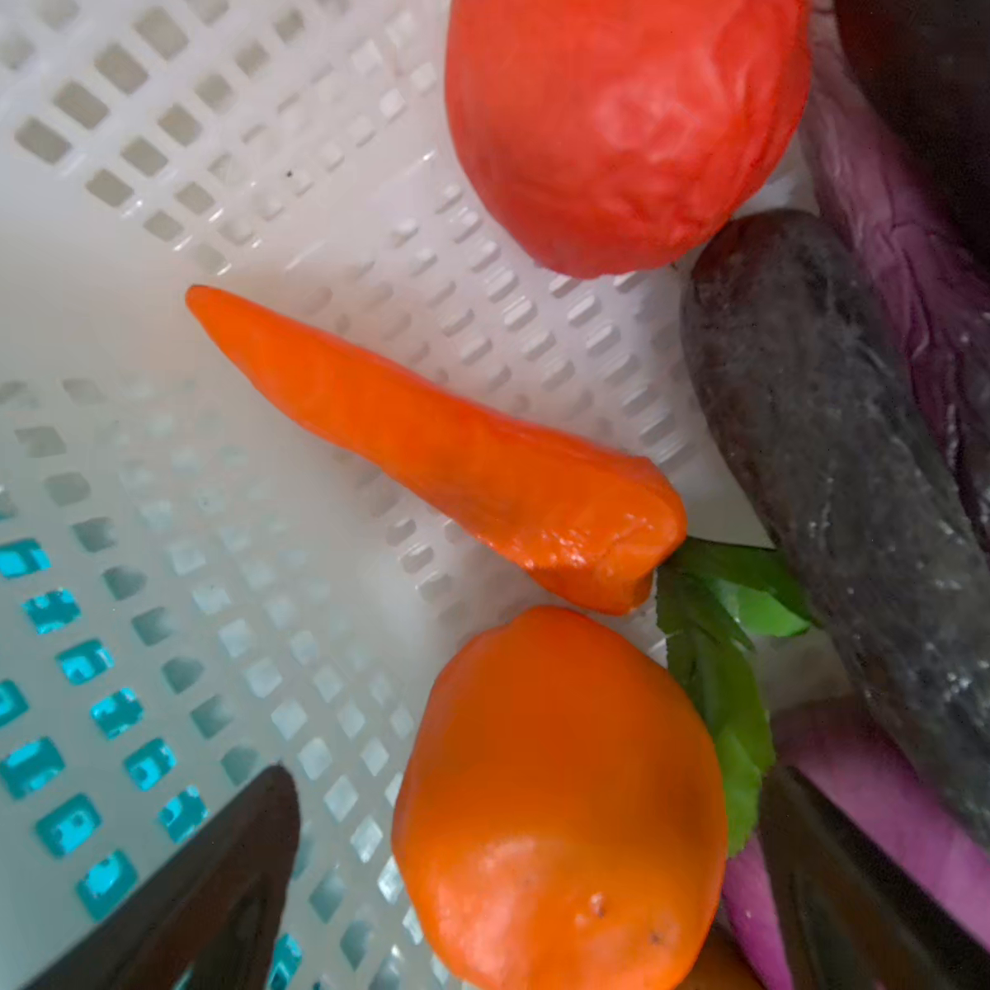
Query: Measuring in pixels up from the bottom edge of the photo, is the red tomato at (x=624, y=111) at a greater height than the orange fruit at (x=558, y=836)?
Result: yes
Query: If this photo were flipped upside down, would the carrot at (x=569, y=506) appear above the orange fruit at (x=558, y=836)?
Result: no
